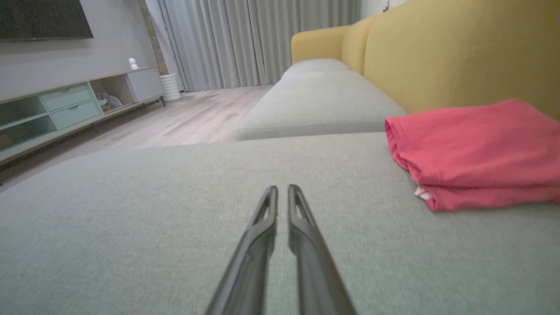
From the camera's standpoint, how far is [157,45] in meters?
2.89

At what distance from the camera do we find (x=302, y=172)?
304 mm

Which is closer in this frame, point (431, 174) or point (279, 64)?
point (431, 174)

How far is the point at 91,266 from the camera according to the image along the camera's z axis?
20.8 centimetres

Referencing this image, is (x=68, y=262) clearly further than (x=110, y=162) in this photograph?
No

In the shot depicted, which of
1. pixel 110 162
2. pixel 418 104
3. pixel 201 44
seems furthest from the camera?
pixel 201 44

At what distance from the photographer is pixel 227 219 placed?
23.8 centimetres

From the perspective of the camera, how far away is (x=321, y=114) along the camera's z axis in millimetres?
649

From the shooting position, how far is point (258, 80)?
357.1 centimetres

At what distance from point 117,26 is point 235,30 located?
1.54 meters

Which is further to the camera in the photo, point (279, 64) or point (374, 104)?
point (279, 64)

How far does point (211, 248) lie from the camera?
20.9cm

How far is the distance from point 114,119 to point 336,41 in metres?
2.77

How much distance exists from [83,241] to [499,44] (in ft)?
2.55

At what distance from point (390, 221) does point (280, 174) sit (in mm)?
149

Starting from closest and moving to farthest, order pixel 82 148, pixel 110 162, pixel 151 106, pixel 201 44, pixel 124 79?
pixel 110 162, pixel 82 148, pixel 124 79, pixel 151 106, pixel 201 44

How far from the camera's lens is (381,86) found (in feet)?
3.34

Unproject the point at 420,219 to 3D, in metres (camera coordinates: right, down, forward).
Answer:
(0.139, 0.044, 0.212)

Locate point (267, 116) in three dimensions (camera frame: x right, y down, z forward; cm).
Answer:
(-4.3, -18.9, 69.5)

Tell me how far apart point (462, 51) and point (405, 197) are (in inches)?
17.92

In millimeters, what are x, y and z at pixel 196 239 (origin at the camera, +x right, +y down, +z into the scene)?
(-86, 66, 220)

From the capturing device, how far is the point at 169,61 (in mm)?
3399

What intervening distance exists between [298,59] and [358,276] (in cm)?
301.7
